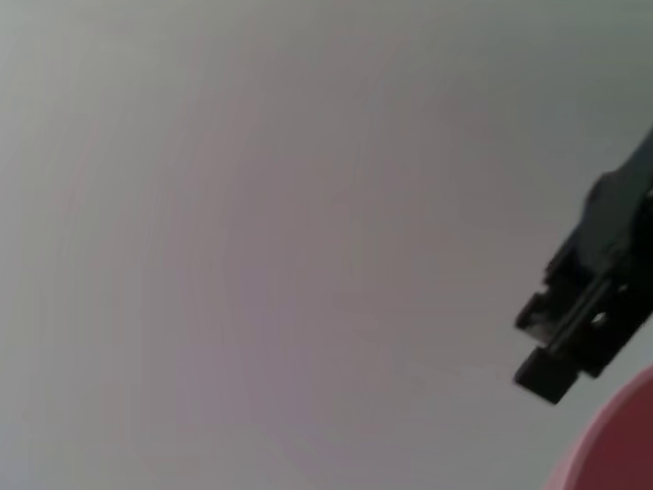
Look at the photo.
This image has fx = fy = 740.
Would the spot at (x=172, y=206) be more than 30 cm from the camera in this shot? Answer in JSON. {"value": true}
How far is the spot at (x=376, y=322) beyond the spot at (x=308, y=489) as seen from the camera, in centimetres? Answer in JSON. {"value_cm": 7.3}
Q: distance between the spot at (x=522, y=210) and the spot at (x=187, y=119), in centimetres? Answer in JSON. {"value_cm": 30.9}
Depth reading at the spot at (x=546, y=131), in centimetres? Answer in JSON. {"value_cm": 71.1}
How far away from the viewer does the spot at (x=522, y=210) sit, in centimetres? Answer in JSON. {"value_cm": 64.6}
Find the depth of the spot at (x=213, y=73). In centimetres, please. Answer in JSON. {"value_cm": 71.3}
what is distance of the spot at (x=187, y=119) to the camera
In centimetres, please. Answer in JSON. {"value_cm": 67.2}
